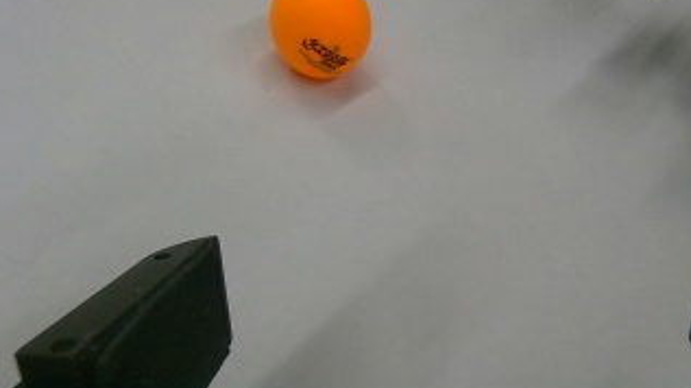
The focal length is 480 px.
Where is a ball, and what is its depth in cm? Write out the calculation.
Pixel: (321, 29)
Opposite edges: (271, 33), (371, 33)
Span in the image = 371 − 271 = 100 px
True span ≈ 3.8 cm
Distance from the camera = focal length × true span / span in the image = 480 × 3.8 / 100 = 18.2 cm
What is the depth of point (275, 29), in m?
0.181
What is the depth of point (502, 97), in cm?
23.0
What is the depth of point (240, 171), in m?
0.169
